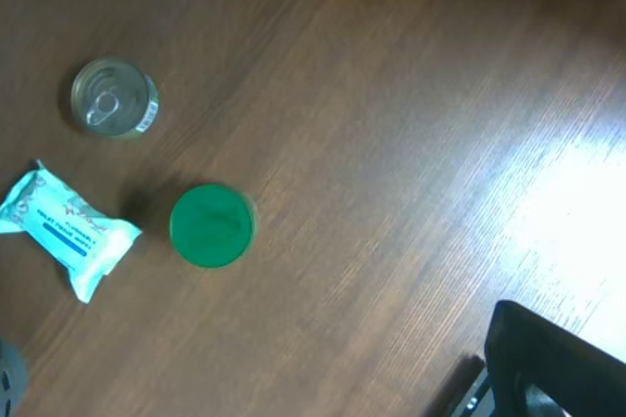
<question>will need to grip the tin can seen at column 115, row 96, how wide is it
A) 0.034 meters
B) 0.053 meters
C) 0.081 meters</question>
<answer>C</answer>
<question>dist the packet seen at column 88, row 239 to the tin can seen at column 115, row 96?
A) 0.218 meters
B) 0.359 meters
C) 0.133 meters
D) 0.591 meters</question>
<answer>C</answer>
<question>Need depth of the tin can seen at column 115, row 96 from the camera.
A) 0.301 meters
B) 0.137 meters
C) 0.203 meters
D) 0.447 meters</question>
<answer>D</answer>
